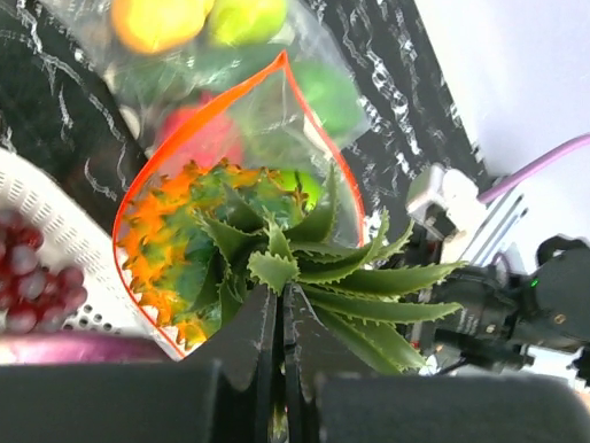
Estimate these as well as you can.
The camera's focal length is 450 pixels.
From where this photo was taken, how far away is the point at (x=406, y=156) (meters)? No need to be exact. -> 0.62 meters
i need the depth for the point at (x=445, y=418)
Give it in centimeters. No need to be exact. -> 3 centimeters
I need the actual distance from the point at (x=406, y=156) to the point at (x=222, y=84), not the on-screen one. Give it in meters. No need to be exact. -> 0.32 meters
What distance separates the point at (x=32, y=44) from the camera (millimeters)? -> 355 millimeters
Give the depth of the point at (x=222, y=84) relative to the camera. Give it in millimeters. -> 392 millimeters
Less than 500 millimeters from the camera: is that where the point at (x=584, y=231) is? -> No
